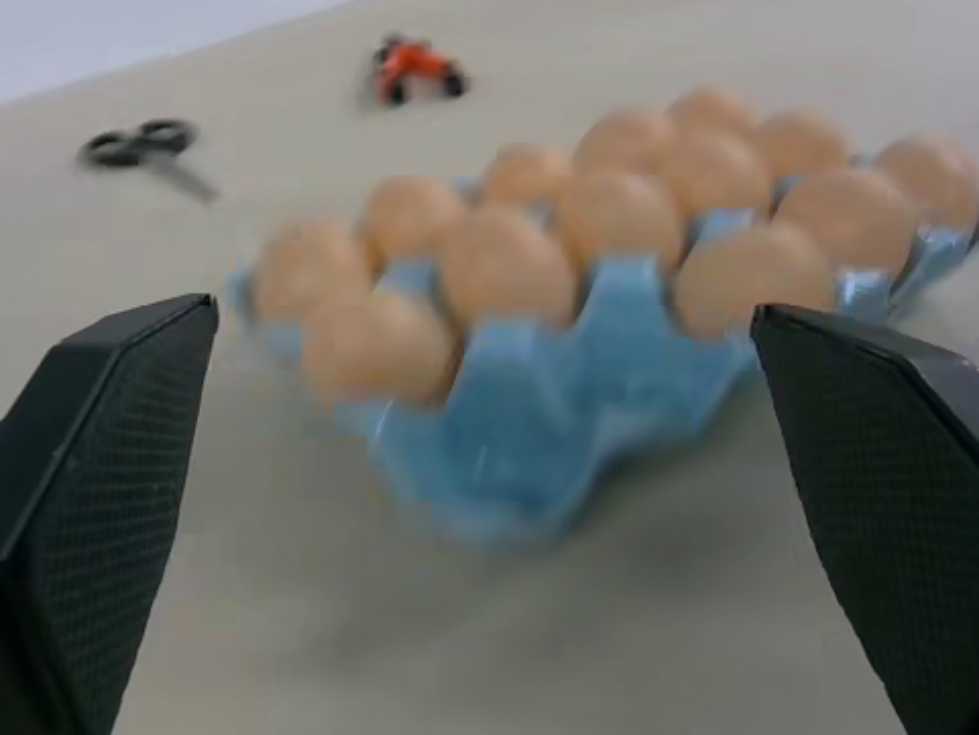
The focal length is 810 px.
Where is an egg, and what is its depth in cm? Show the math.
Pixel: (764, 263)
Opposite edges: (671, 300), (827, 259)
Span in pixels = √((827 − 671)² + (300 − 259)²) = 161 px
Real span ≈ 4.1 cm
Distance = focal length × real span / span in pixels = 810 × 4.1 / 161 = 20.6 cm
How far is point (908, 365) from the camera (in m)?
0.07
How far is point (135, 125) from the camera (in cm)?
56.6
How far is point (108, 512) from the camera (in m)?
0.07
